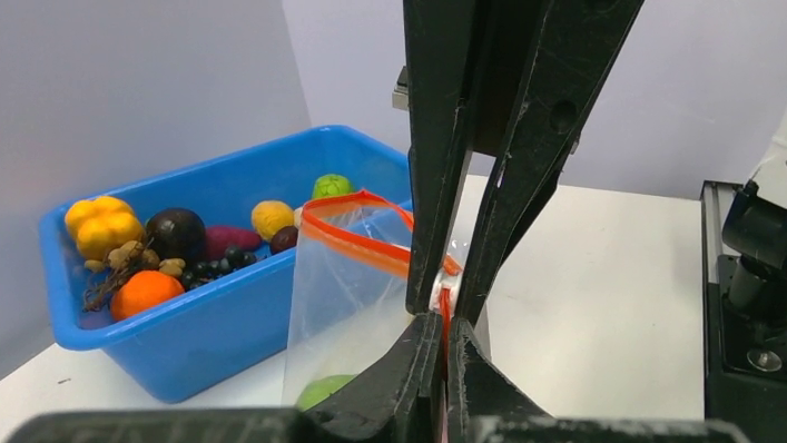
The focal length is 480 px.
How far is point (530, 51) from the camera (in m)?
0.137
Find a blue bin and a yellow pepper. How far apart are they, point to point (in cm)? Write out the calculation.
Blue bin: at (210, 333), depth: about 44.3 cm
Yellow pepper: at (102, 225), depth: about 51.4 cm
Offset across the image: about 18.8 cm
Depth offset = 51.4 - 44.3 = 7.1 cm
Total distance = sqrt(offset across the image^2 + depth offset^2) = sqrt(18.8^2 + 7.1^2) = 20.1 cm
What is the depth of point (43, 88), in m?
0.542
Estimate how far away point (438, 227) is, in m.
0.158
